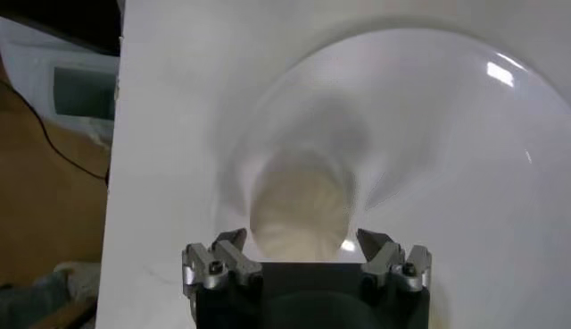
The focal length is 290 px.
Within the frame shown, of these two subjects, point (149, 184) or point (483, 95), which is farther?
point (149, 184)

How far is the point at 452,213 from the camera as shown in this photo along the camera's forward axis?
0.830ft

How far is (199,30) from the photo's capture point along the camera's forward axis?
259 mm

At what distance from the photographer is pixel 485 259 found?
25.4 cm

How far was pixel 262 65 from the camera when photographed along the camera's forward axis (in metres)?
0.258

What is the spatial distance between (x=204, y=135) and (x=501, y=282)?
29.2cm

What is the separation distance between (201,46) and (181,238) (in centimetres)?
17.3

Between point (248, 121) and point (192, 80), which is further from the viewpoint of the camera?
point (192, 80)

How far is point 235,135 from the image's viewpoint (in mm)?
261

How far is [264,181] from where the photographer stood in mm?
249

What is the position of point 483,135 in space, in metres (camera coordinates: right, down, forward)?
(0.166, -0.026, 0.247)

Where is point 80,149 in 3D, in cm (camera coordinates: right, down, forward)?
(-64.6, -5.0, 89.9)

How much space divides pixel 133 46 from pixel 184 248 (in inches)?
7.39

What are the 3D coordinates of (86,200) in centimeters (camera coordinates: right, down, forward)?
(-65.3, 11.2, 93.3)

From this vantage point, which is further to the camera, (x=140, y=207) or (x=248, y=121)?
(x=140, y=207)

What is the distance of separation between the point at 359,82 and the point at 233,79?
110 millimetres

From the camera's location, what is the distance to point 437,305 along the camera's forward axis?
257 mm

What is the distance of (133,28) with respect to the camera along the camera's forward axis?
0.261 metres

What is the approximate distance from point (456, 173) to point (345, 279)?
0.528 feet

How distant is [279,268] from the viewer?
161mm

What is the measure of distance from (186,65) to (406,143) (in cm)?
20.5
